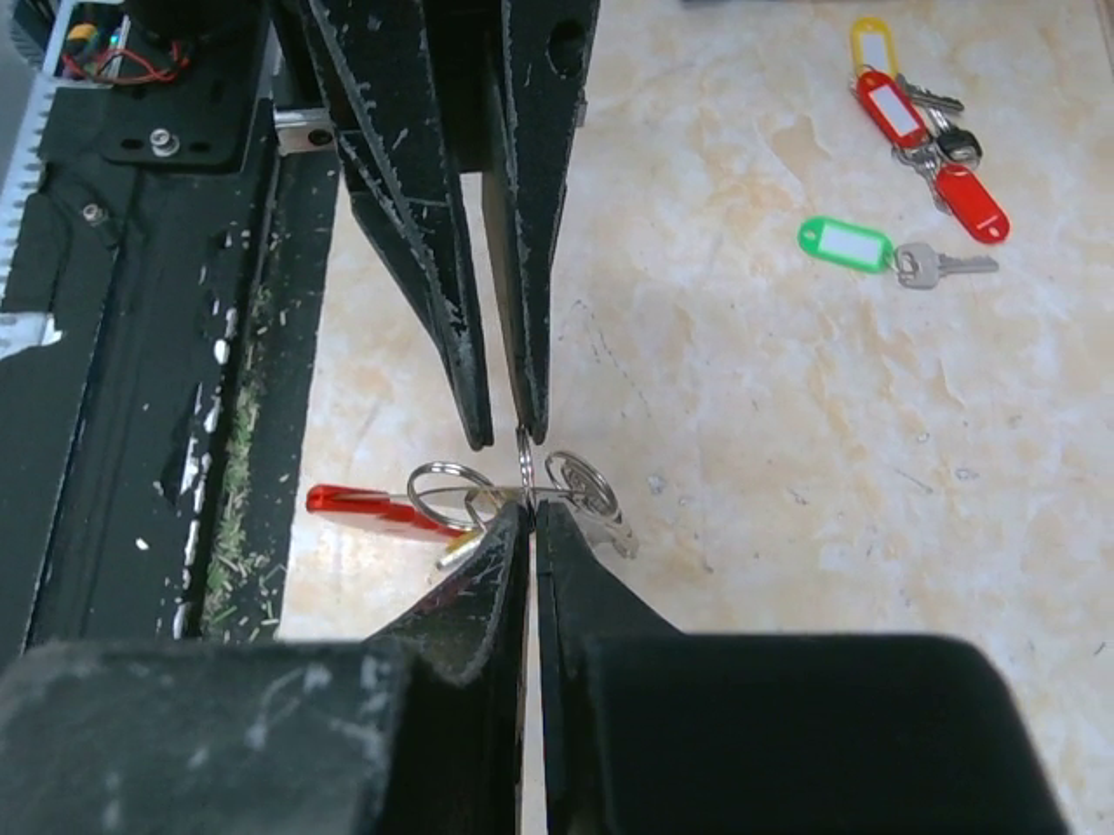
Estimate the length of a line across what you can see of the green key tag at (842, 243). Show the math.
Actual size ~ 4.7 cm
Edge pixels: (800, 231), (890, 257)
Size in the image = sqrt((890 - 800)**2 + (257 - 231)**2) = 94 px
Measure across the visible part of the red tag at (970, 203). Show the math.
Actual size ~ 4.9 cm
Edge pixels: (942, 166), (999, 240)
Size in the image = sqrt((999 - 942)**2 + (240 - 166)**2) = 93 px
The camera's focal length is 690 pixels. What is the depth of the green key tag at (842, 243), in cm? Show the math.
Depth = focal length * actual size / size in the image = 690 * 4.7 / 94 = 34.5 cm
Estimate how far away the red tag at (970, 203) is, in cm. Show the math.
Depth = focal length * actual size / size in the image = 690 * 4.9 / 93 = 36.4 cm
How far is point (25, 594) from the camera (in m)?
0.290
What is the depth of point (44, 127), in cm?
35.4
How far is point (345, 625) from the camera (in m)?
0.295
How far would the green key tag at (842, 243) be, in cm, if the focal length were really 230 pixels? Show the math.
Depth = focal length * actual size / size in the image = 230 * 4.7 / 94 = 11.5 cm
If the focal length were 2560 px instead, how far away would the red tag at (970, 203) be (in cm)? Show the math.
Depth = focal length * actual size / size in the image = 2560 * 4.9 / 93 = 134.9 cm
